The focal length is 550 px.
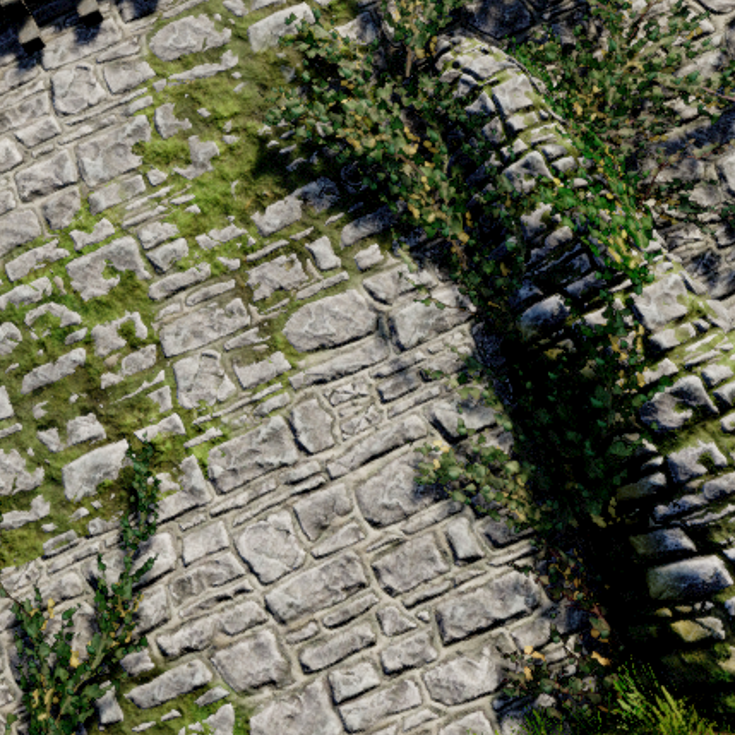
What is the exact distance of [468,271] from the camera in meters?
7.77

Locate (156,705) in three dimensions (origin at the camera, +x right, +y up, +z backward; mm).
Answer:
(-2691, -4292, -6703)

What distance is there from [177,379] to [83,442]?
1.55 metres

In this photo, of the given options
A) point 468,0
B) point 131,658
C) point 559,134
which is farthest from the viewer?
point 468,0

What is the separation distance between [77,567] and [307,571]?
3061mm

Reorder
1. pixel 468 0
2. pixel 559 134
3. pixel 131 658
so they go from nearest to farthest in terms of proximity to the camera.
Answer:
1. pixel 131 658
2. pixel 559 134
3. pixel 468 0

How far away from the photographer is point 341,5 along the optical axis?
8359 mm

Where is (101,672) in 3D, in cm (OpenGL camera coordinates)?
(-343, -394, -673)

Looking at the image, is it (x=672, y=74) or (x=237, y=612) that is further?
(x=672, y=74)

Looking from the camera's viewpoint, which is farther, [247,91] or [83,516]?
[247,91]

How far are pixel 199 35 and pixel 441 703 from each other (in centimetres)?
997

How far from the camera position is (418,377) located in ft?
24.6

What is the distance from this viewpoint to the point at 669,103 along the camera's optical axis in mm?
8283

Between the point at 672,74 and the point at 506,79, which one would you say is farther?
the point at 672,74

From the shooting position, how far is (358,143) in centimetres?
761

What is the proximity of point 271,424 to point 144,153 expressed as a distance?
176 inches

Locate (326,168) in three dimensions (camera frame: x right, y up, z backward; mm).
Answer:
(-628, 2878, -7938)

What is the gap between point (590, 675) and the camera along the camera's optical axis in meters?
6.82

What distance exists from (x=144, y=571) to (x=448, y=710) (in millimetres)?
4169

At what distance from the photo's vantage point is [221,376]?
7.40 meters

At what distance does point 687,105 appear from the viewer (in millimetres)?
7915

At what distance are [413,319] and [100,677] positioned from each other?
20.5 feet

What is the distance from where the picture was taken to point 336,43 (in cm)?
802
